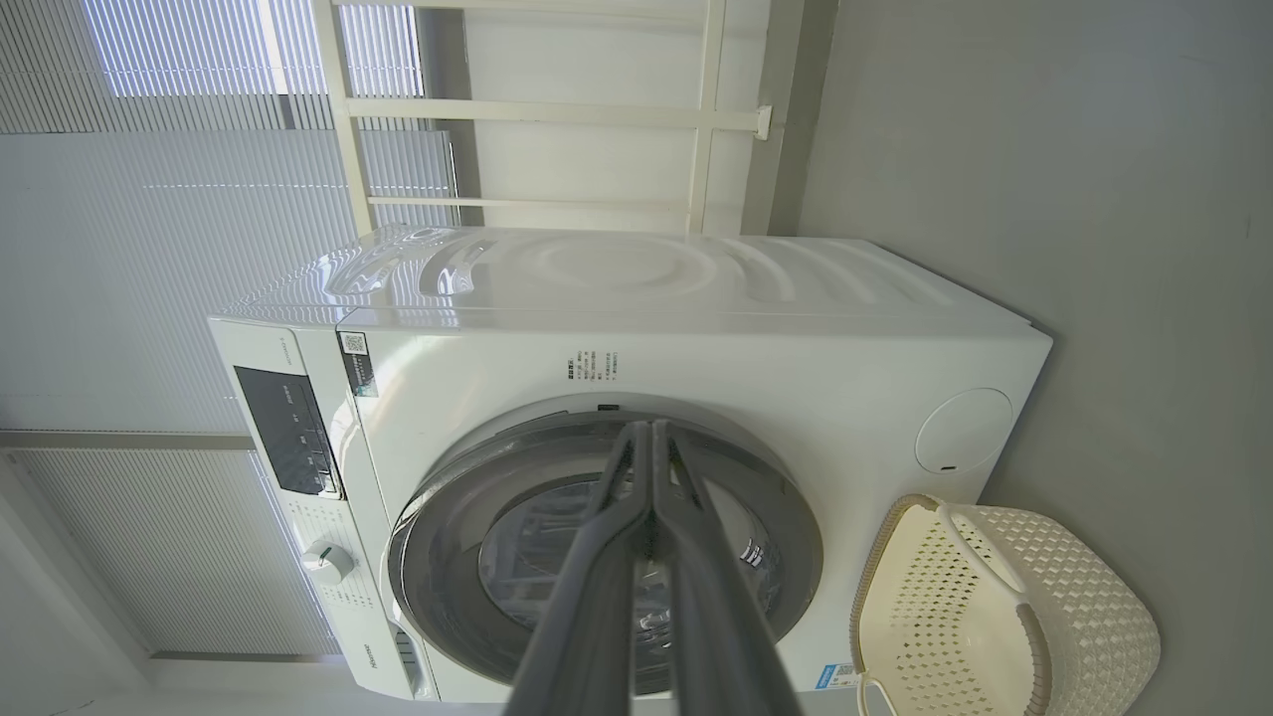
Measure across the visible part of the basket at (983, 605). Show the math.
Actual span ≈ 27.4 cm
Opposite edges: (854, 605), (1143, 605)
Apparent span = 1143 − 854 = 289 px
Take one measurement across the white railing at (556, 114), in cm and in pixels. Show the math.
Actual span ≈ 86.9 cm
Opposite edges: (333, 117), (770, 112)
Apparent span = √((770 − 333)² + (117 − 112)²) = 437 px
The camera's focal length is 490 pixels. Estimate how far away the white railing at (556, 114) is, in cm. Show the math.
Depth = focal length × actual span ÷ apparent span = 490 × 86.9 ÷ 437 = 97.4 cm
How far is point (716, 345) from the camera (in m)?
0.429
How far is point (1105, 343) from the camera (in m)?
0.421
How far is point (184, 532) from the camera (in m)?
1.455
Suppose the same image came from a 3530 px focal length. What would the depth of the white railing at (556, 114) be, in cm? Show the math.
Depth = focal length × actual span ÷ apparent span = 3530 × 86.9 ÷ 437 = 702.0 cm
